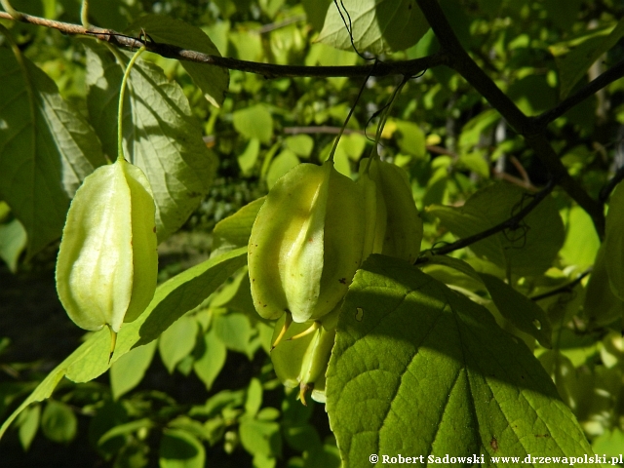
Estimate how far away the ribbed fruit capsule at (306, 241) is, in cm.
13.7
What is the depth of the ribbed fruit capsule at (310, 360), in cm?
15.3
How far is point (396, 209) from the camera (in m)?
0.151
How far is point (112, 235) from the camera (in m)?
0.141
